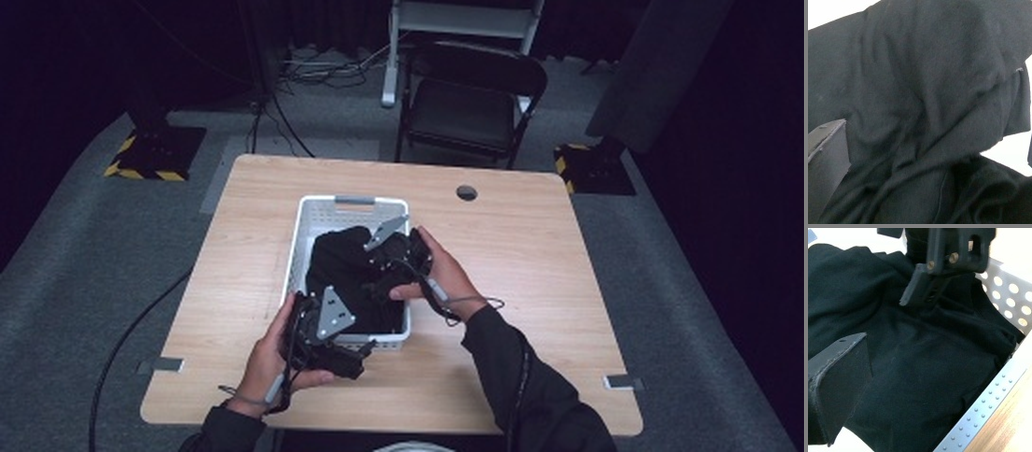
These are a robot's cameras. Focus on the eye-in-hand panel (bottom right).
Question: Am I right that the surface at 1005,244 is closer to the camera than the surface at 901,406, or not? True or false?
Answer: false

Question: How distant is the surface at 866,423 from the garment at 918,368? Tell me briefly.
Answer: Roughly 5.5 cm in a straight line.

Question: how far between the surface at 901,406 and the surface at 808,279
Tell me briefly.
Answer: Straight line: 14.2 cm.

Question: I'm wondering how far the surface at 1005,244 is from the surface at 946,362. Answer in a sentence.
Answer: I get 23.2 cm.

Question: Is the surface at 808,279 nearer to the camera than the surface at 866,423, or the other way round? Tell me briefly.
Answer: The surface at 866,423, by the look of it.

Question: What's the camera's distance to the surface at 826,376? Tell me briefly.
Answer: Close to 6.6 cm.

